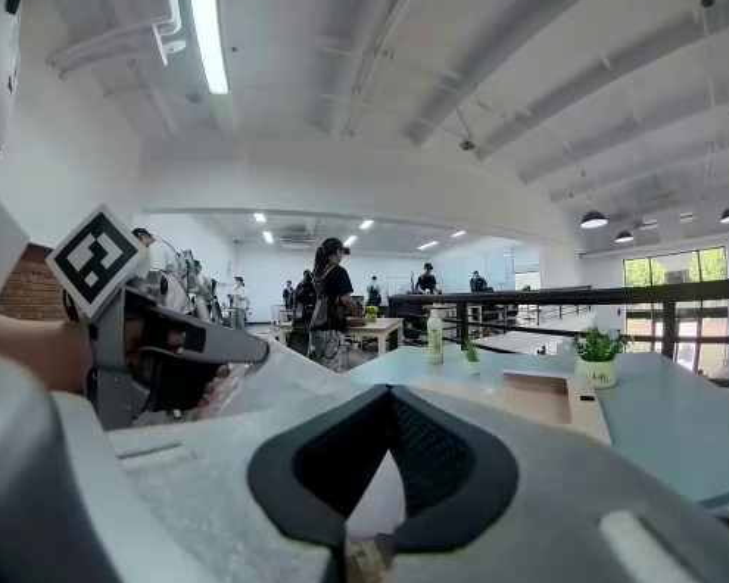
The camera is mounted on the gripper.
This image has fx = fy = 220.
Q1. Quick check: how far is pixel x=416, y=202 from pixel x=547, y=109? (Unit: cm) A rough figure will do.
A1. 260 centimeters

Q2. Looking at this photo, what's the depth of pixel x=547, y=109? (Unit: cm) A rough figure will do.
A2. 205 centimeters

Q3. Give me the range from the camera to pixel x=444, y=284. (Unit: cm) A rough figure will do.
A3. 548 centimeters

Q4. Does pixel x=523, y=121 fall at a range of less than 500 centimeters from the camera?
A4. yes

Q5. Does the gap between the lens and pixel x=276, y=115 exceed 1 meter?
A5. yes

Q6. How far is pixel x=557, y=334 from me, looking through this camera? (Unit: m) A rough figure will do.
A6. 0.97 meters

